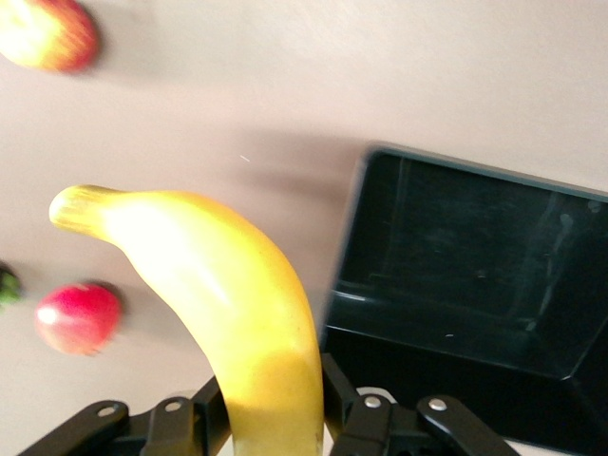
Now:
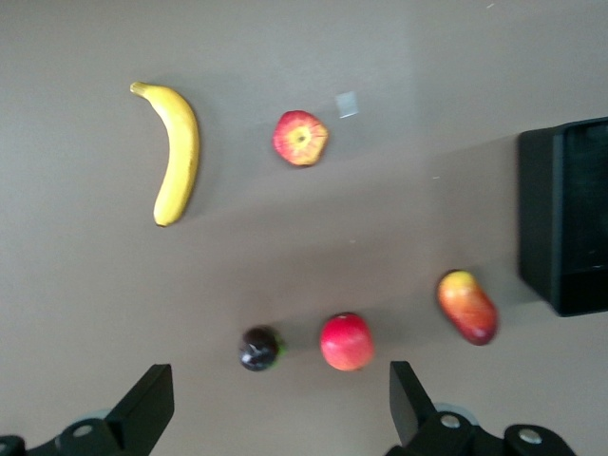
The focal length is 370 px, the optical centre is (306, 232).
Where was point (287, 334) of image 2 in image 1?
[30, 281]
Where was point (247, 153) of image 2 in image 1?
out of view
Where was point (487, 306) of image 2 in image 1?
hidden
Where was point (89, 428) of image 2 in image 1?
on the gripper
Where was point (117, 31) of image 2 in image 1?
out of view
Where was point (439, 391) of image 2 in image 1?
hidden
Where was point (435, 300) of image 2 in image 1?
hidden
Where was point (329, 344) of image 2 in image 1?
[45, 314]
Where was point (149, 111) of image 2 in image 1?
out of view
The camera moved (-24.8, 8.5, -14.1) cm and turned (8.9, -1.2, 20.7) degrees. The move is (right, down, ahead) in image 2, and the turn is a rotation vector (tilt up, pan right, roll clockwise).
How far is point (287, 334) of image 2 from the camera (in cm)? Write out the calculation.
Match in image 1: (30, 281)
Lens distortion: small
With the camera's turn undone = (30, 281) rotated by (-8.9, 1.2, -20.7) degrees = (74, 437)
Disparity in x = 74 - 287 = -213 px
Pixels from centre = 74 - 306 = -232 px
Depth = (focal length * move right - pixels from centre * move ahead) / disparity = (370 * (-24.8) - (-232) * (-14.1)) / (-213) = (-9176 - 3271.2) / (-213) = -12447.2 / (-213) = 58.4 cm
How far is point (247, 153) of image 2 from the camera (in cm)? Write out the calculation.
Match in image 1: out of view, so can't triangulate
Depth ~ 50.9 cm
